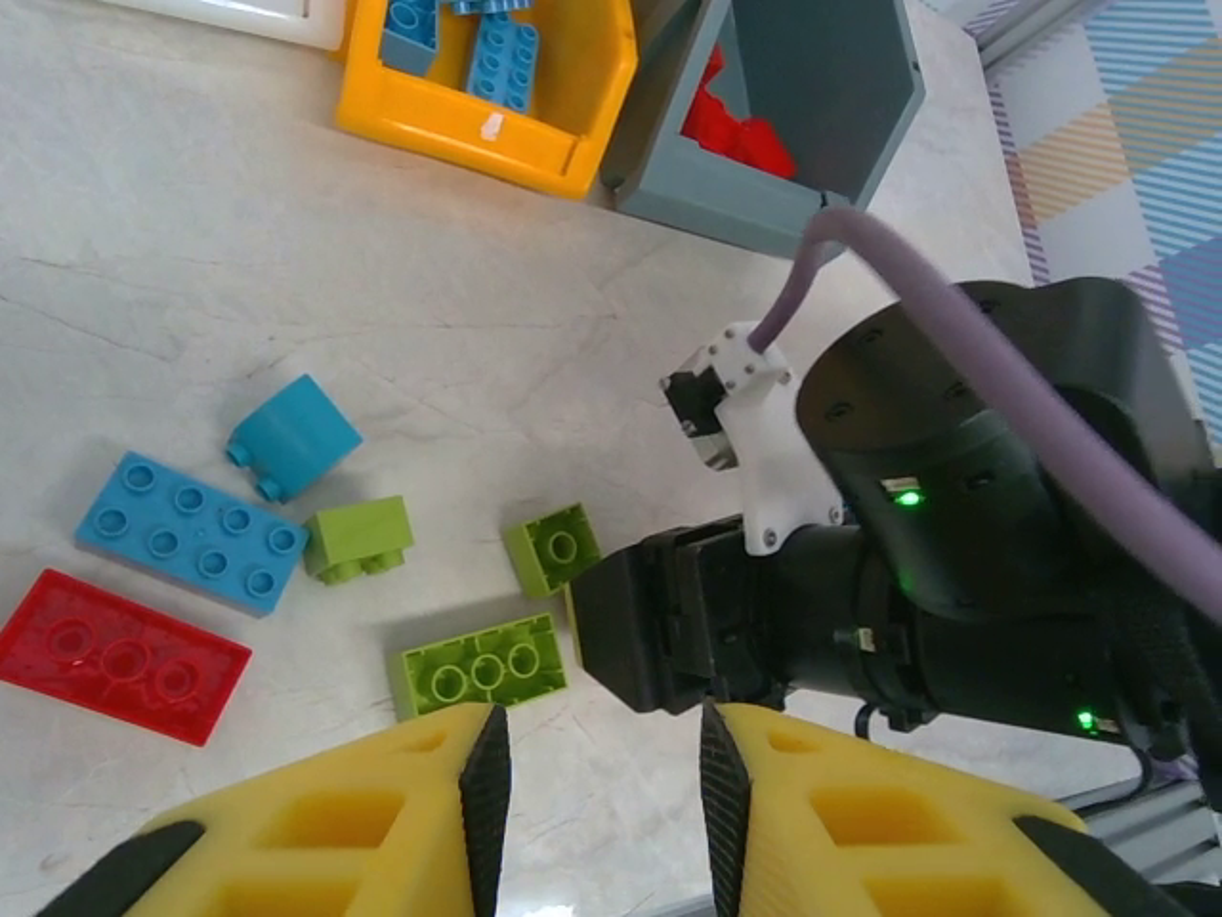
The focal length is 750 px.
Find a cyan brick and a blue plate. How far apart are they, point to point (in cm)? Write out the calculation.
Cyan brick: pixel (291, 436), depth: about 26.3 cm
Blue plate: pixel (189, 530), depth: about 24.4 cm
Offset across the image: about 4.1 cm
Depth offset = 26.3 - 24.4 = 1.9 cm
Distance = sqrt(offset across the image^2 + depth offset^2) = sqrt(4.1^2 + 1.9^2) = 4.5 cm
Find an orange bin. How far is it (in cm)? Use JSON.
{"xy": [575, 119], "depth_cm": 36.0}
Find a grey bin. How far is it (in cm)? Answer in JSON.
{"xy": [842, 86], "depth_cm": 44.0}
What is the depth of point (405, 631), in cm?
29.3
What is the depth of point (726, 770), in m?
0.078
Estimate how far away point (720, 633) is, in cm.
23.9
